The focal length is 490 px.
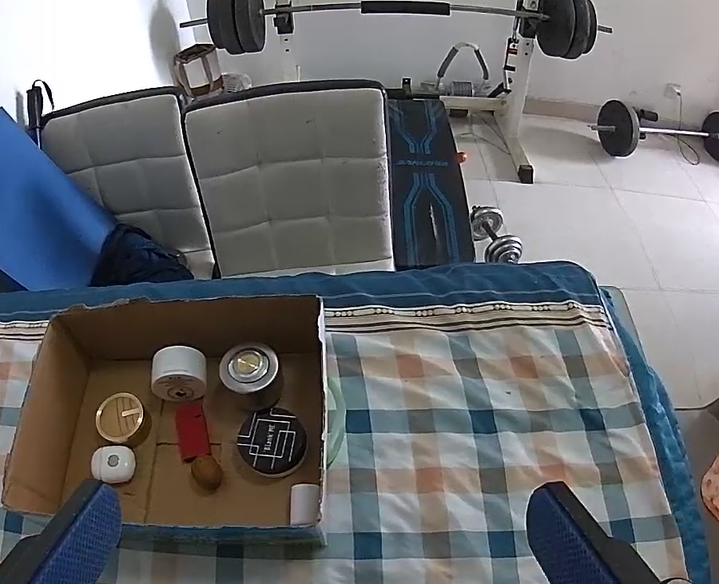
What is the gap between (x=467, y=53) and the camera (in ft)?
6.731

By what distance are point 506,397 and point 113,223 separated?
969mm

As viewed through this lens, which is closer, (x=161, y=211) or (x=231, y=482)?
(x=231, y=482)

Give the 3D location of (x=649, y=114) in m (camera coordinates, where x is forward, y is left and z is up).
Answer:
(2.281, -1.618, 1.023)

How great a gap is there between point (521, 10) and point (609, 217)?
3.006ft

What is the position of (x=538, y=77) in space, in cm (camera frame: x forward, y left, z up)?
(221.5, -91.0, 110.0)

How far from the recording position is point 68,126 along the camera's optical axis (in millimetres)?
926

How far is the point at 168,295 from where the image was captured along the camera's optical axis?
66.7 cm

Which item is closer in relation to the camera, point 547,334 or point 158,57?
point 547,334

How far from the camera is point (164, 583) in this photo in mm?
416

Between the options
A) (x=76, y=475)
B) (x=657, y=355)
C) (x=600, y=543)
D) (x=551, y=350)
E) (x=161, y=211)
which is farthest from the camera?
(x=657, y=355)

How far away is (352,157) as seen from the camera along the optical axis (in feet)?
3.093

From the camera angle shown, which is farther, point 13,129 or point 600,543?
point 13,129

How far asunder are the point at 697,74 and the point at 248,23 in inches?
91.64

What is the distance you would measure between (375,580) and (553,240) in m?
1.603

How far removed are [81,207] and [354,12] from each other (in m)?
1.517

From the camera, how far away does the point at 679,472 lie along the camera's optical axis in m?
0.478

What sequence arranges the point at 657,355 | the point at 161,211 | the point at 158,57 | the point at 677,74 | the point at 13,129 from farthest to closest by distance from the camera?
the point at 677,74
the point at 158,57
the point at 657,355
the point at 161,211
the point at 13,129

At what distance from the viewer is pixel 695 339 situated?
149.0cm

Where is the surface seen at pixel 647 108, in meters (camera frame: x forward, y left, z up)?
(2.289, -1.620, 1.065)

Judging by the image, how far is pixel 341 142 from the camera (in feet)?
3.017

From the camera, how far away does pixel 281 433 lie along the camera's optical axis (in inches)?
19.80

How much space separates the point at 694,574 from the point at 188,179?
1.137 m
